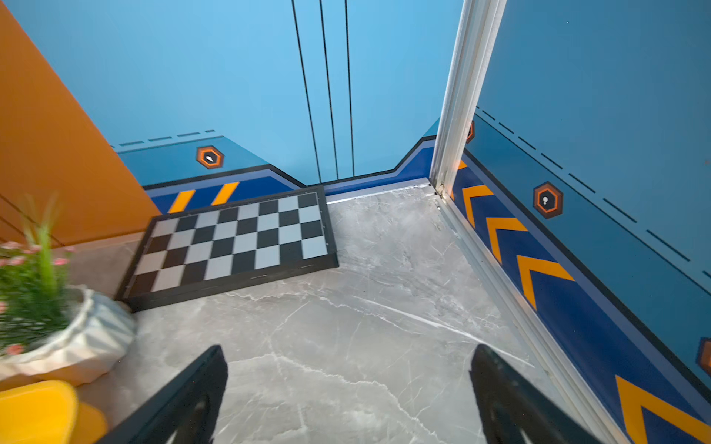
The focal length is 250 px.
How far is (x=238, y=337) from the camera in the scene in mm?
339

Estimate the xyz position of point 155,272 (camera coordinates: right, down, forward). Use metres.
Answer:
(-0.288, 0.077, 0.373)

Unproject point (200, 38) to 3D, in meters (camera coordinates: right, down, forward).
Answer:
(-0.199, -0.226, 0.337)

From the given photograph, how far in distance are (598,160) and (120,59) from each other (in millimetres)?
596

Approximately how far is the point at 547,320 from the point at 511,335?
0.303ft

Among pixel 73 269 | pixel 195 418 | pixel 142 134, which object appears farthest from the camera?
pixel 73 269

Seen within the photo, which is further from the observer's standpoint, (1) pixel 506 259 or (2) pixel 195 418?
(1) pixel 506 259

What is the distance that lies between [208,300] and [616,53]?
0.56m

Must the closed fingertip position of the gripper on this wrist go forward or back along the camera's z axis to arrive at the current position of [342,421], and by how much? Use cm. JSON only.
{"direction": "forward", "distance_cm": 17.6}

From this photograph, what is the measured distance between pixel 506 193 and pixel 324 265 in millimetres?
314

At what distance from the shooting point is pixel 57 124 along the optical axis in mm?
364

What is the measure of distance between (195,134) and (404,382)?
1.516 ft

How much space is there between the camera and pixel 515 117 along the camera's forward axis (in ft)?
1.19

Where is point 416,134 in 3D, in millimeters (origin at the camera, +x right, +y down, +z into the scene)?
(139, -156, 508)

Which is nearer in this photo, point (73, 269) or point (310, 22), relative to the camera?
point (310, 22)

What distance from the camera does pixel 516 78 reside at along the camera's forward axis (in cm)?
35.1

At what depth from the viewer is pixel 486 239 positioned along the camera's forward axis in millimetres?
476

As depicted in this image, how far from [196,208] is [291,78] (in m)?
0.28

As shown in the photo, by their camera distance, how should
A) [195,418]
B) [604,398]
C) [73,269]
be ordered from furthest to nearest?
[73,269], [604,398], [195,418]

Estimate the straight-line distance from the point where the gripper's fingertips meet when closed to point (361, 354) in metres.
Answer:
0.25

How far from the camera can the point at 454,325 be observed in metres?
0.33

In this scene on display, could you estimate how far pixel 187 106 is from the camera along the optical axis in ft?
1.27

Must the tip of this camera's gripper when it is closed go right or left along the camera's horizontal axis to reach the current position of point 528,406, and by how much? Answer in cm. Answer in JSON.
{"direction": "right", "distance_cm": 4.7}

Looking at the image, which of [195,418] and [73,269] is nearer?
[195,418]

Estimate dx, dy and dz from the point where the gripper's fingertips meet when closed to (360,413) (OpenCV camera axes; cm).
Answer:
(1.4, 15.2, 18.1)

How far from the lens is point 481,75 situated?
40.8 cm

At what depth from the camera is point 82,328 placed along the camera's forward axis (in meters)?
0.28
